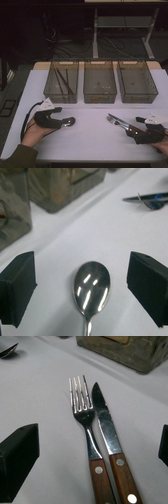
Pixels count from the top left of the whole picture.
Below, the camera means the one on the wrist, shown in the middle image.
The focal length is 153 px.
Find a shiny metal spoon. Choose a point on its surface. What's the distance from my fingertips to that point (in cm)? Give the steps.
Where the fingertips would meet: at (80, 262), depth ≈ 11.4 cm
Shiny metal spoon: at (92, 285), depth ≈ 14.5 cm
Ahead = object depth - fingertip depth = 14.5 - 11.4 = 3.1 cm
Right of the fingertips ≈ 1.4 cm
Down from the fingertips ≈ 2.4 cm
Total distance = sqrt(ahead^2 + right^2 + down^2) = sqrt(3.1^2 + 1.4^2 + 2.4^2) = 4.2 cm
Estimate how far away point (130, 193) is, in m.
0.276
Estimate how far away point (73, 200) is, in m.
0.246
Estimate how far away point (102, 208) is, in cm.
24.2
